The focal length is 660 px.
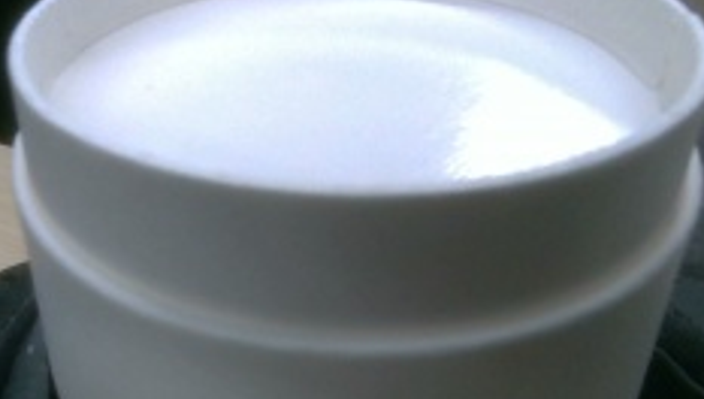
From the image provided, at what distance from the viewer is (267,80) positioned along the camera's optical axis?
0.069 m

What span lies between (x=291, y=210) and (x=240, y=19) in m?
0.044

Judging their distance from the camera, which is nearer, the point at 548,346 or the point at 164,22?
the point at 548,346

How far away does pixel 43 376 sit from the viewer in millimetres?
68

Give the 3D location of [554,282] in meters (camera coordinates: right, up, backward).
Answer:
(0.014, -0.006, -0.050)

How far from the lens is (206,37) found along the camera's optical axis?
0.246 feet

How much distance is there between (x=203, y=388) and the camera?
4.8 centimetres

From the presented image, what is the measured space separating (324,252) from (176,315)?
0.041 ft

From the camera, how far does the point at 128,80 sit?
67mm

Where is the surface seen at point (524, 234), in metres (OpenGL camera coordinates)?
(0.011, -0.002, -0.046)

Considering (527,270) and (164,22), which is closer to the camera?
(527,270)

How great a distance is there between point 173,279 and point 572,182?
28mm

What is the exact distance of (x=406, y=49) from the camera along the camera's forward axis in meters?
0.075

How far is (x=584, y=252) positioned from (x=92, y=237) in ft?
0.120

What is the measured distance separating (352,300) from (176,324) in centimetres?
1.3

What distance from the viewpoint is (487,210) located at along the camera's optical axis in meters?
0.044

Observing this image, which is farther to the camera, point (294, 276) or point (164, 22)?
point (164, 22)

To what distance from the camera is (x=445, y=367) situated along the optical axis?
0.157 ft

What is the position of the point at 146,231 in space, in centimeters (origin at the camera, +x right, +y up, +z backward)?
(-1.4, -0.2, -4.5)

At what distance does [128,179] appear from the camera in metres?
0.043
